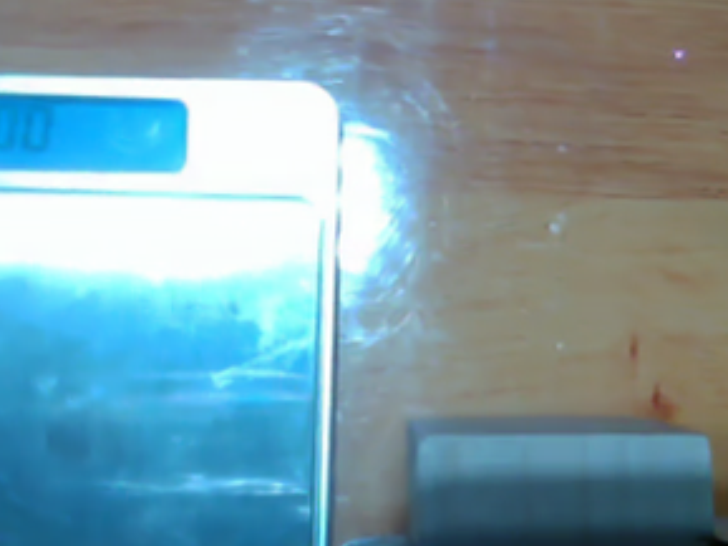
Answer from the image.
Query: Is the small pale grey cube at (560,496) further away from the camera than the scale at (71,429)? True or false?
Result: False
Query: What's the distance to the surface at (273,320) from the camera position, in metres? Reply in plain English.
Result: The surface at (273,320) lies at roughly 0.231 metres from the camera.
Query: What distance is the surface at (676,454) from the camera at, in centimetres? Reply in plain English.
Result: The camera sees the surface at (676,454) at a depth of 17.7 centimetres.
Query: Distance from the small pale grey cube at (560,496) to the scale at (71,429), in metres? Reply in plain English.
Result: The actual distance between the scale at (71,429) and the small pale grey cube at (560,496) is close to 0.104 metres.
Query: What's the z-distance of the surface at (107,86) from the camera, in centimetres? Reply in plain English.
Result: The distance between the lens and the surface at (107,86) is 23.7 centimetres.
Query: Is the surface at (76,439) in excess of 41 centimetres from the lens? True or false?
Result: False
